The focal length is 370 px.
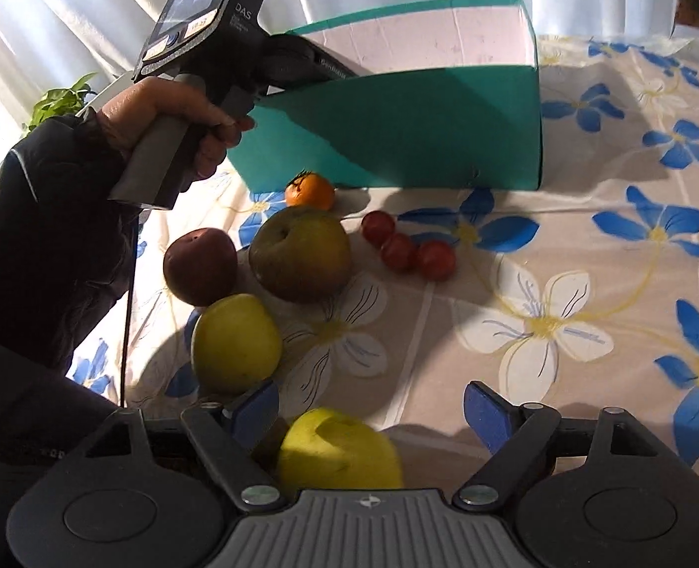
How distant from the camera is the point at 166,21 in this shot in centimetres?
18.7

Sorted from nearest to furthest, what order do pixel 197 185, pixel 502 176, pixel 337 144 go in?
1. pixel 502 176
2. pixel 337 144
3. pixel 197 185

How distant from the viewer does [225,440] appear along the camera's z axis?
0.07 m

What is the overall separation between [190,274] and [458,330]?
0.650 ft

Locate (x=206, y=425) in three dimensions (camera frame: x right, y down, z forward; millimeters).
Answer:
(-35, 34, 81)

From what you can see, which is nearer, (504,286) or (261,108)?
(504,286)

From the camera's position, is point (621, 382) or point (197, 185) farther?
point (197, 185)

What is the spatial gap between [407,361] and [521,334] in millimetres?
71

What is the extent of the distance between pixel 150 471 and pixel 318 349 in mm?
190

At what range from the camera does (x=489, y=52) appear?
1.105ft

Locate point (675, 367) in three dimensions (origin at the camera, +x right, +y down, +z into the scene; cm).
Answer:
(19.1, 4.8, 15.1)

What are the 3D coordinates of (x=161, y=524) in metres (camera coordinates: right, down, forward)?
(-0.030, 0.037, 0.044)

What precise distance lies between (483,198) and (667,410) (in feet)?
0.66

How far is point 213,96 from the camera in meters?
0.21

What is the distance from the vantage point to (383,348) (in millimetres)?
230

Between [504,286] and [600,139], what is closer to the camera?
[504,286]

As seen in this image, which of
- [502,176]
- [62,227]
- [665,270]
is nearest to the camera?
[62,227]

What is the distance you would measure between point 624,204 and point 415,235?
16.9 cm

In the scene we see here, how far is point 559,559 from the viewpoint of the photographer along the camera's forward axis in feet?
0.11

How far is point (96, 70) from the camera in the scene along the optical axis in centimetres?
56.7

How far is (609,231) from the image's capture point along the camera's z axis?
0.706 ft

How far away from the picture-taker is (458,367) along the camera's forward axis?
20.6 centimetres

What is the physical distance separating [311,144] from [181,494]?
28.0cm
